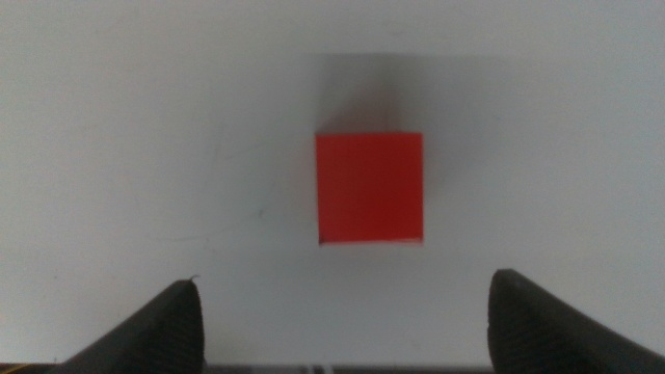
is the red cube seen at (369, 188) nearer to camera compared to point (16, 47)
Write 1 for yes and 0 for no.
1
How far apart, point to point, are the red cube seen at (369, 188) and point (16, 47), in cm? Number only.
19.5
Between point (118, 267) and point (116, 295), how far is it, in cm? Number only.
1.6
How far from the camera would you say point (218, 192) is, in cm? Number only.
25.6
Under 10 cm from the camera, point (118, 267)? Write 1 for yes and 0 for no.
0
What distance separates point (205, 312) from the camera, in cm? Number only.
26.5
